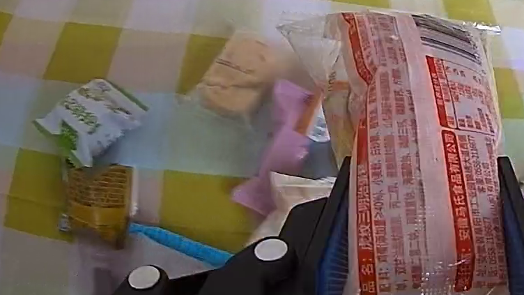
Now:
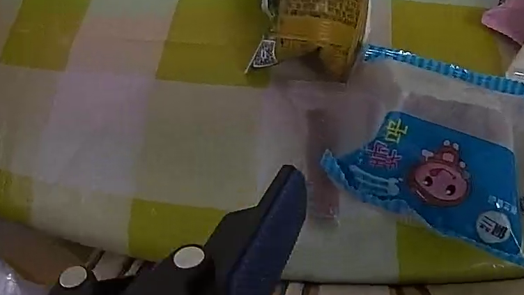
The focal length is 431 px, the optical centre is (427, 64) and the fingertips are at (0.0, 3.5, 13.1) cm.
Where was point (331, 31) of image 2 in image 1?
[100, 215]
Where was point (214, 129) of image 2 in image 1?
[41, 272]
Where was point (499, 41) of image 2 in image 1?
[250, 211]
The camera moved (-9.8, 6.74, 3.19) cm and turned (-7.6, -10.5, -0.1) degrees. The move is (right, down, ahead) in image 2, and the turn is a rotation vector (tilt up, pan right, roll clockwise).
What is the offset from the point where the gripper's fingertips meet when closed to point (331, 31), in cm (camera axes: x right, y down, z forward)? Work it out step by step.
Match in image 1: (100, 215)
Lens distortion: too large to triangulate
Estimated depth: about 17.1 cm
Right of the camera = (x - centre x) * depth / focal length = (331 - 427) * 17.1 / 431 = -3.8 cm
Down from the camera = (y - centre y) * depth / focal length = (31 - 64) * 17.1 / 431 = -1.3 cm
Offset = (right, down, depth) - fingertips = (-3.8, -1.3, 17.1) - (0.0, 3.5, 13.1) = (-3.8, -4.8, 4.0) cm
If I closed now, would that point be between the fingertips? no
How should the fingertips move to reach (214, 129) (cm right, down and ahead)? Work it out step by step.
Match in image 1: (41, 272)
Lens distortion: too large to triangulate
Estimated depth: about 16.7 cm
Right of the camera: about -9.2 cm
Down from the camera: about 2.8 cm
Offset = (right, down, depth) - fingertips = (-9.2, 2.8, 16.7) - (0.0, 3.5, 13.1) = (-9.2, -0.7, 3.6) cm
If I closed now, would that point be between the fingertips? no
